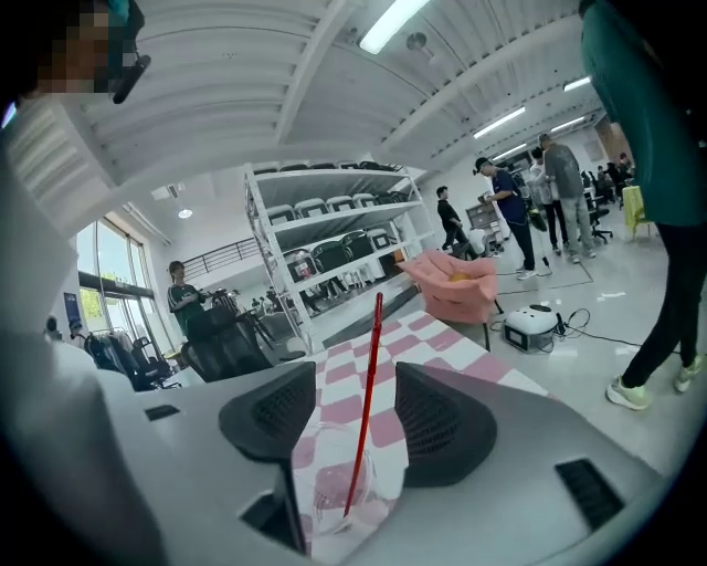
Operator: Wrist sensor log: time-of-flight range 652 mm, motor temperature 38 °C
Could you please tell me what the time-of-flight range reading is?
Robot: 652 mm
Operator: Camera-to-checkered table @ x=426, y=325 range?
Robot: approximately 0.44 m
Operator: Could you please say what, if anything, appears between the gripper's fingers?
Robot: A thin red stick is between the fingers, though it isn't clear whether they are touching it.
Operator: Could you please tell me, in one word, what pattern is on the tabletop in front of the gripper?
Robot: Checkered
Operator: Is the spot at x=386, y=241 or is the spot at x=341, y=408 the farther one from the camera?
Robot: the spot at x=386, y=241
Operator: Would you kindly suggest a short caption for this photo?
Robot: Robot gripper view of a busy workshop
